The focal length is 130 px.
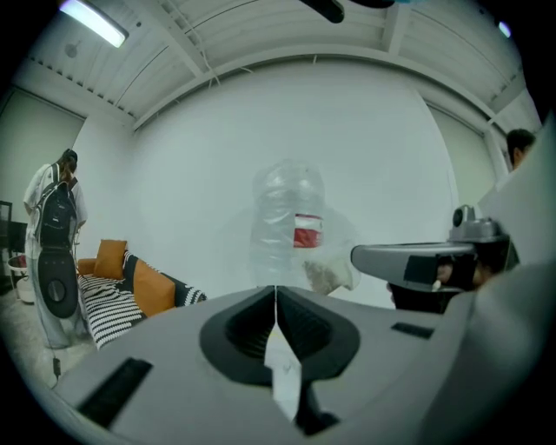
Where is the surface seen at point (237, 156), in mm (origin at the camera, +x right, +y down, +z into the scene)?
(-270, -443, 812)

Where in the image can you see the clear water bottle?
(288, 222)

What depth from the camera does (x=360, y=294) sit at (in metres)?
0.542

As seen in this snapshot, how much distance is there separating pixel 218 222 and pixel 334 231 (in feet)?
2.244

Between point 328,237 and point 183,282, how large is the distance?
105.9 centimetres

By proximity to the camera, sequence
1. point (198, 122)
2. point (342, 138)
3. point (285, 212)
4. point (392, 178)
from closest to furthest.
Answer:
point (285, 212)
point (392, 178)
point (342, 138)
point (198, 122)

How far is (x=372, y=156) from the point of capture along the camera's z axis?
0.606 meters

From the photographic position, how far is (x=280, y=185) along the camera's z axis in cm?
39.2

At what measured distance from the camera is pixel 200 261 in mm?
803

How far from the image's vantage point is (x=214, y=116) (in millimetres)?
934

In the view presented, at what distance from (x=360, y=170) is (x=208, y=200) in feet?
3.146

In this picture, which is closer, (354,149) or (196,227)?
(354,149)

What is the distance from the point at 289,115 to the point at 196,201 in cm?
89.7

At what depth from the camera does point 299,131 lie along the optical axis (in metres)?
0.723

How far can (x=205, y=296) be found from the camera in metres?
0.761

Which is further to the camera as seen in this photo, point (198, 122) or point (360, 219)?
point (198, 122)

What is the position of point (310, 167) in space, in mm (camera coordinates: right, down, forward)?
(109, -182, 408)

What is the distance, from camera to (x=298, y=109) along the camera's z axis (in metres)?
0.741
